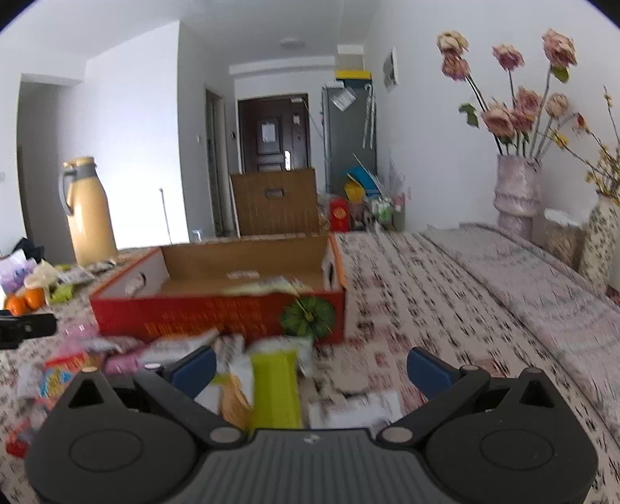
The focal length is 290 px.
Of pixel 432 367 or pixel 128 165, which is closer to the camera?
pixel 432 367

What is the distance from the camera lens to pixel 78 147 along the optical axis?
8.236ft

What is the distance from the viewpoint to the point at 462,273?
49.1 centimetres

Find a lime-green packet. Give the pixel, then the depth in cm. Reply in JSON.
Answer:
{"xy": [274, 386], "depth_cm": 20.9}

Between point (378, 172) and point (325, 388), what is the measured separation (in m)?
3.014

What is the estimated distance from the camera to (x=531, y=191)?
0.549 m

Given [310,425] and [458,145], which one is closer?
[310,425]

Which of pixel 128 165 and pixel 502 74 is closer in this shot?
pixel 502 74

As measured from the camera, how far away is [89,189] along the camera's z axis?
63.6 cm

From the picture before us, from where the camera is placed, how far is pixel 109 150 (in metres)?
2.550

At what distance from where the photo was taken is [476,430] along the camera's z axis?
0.048 m

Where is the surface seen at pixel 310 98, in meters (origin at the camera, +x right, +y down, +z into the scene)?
(-0.005, -2.541, 4.375)

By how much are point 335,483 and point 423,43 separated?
6.211 ft

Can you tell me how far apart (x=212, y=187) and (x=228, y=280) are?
11.423 ft

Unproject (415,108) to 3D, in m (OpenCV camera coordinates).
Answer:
(0.667, -0.943, 1.646)

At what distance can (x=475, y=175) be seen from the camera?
1021 millimetres

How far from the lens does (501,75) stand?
0.696 m

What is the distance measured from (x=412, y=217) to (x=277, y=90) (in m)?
3.654
